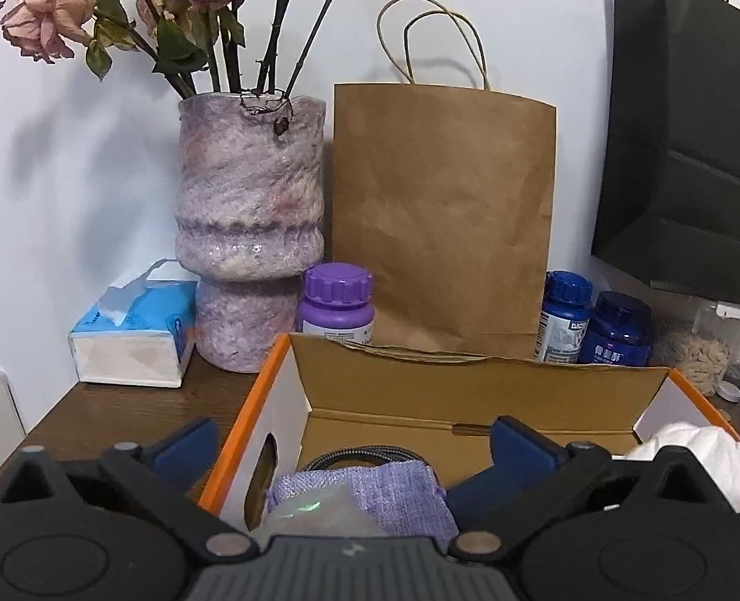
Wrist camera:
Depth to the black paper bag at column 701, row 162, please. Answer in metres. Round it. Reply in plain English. Looking through the camera, the black paper bag at column 701, row 162 is about 0.29 m away.
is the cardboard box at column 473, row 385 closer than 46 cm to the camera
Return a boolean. True
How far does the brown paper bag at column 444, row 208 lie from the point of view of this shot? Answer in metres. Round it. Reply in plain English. The brown paper bag at column 444, row 208 is at a depth of 0.35 m.
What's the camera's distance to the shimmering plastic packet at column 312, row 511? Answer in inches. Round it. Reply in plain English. Measured from the camera, the shimmering plastic packet at column 312, row 511 is 6 in away.
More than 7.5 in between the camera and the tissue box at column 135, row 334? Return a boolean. True
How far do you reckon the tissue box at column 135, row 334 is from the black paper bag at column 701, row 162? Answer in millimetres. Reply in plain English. The estimated distance from the black paper bag at column 701, row 162 to the tissue box at column 135, row 334 is 520 mm.
